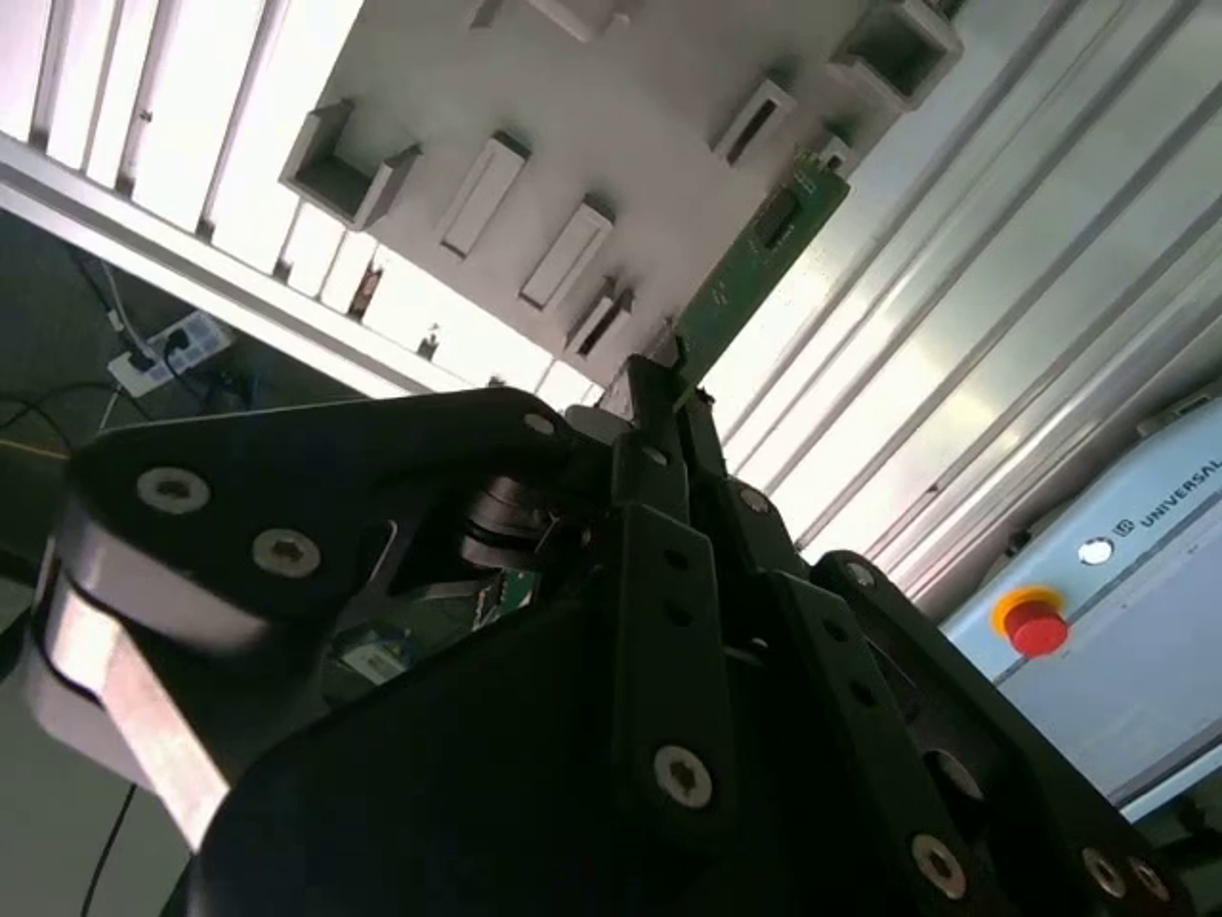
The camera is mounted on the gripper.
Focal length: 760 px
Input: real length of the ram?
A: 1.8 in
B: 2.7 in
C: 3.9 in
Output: A
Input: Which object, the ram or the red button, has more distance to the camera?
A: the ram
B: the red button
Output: B
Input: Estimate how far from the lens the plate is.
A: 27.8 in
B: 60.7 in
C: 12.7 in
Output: C
